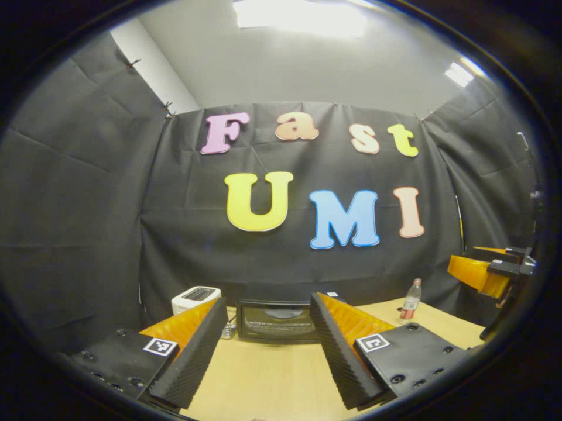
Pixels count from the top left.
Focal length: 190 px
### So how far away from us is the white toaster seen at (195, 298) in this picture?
Approximately 0.535 meters.

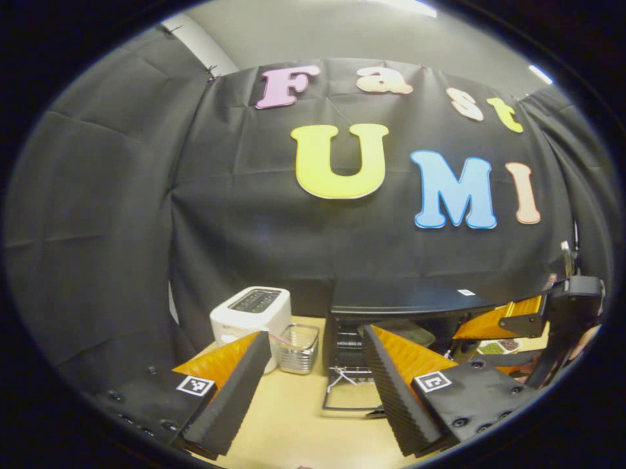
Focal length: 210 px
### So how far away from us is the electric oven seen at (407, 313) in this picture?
Approximately 0.312 meters.

